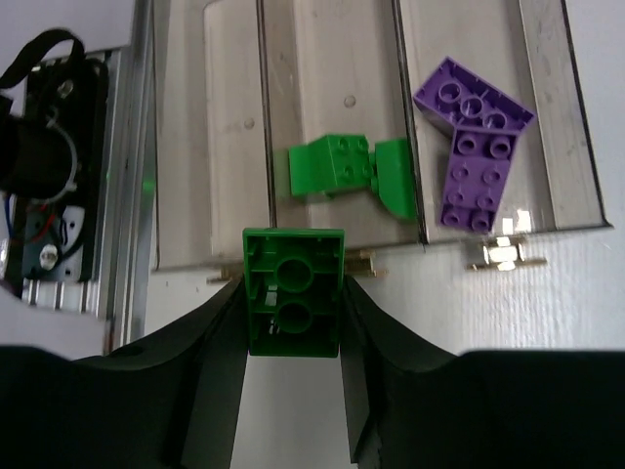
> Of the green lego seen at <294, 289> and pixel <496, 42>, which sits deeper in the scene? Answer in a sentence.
Of the green lego seen at <294, 289> and pixel <496, 42>, the more distant from the viewpoint is pixel <496, 42>.
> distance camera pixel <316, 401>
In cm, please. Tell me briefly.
The camera is separated from pixel <316, 401> by 25.9 cm.
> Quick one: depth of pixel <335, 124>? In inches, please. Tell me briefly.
Along the camera's viewing axis, pixel <335, 124> is 10.7 in out.
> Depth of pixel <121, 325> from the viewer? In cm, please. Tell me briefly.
In camera coordinates, pixel <121, 325> has a depth of 31.3 cm.
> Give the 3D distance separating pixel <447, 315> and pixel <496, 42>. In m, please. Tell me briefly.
The distance of pixel <447, 315> from pixel <496, 42> is about 0.178 m.
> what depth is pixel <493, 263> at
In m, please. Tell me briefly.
Measured from the camera, pixel <493, 263> is 0.193 m away.
